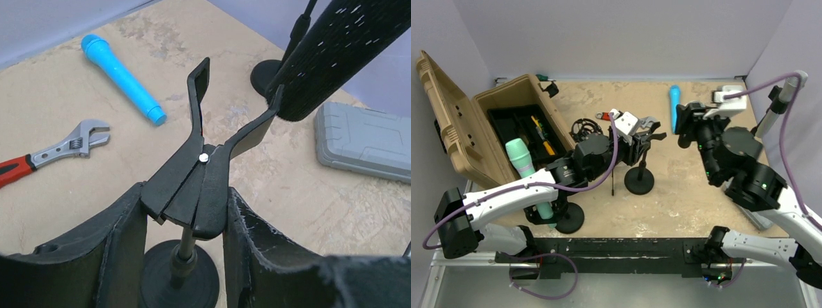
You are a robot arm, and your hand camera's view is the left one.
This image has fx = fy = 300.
forward reach from the gripper tips to the grey box at column 375, row 145 = 241 mm.
fingertips → the red-handled wrench at column 6, row 172 = 387 mm.
the grey box at column 375, row 145 left/right of gripper = Right.
the stand clip at column 200, row 175 distance from fingertips = 19 mm.
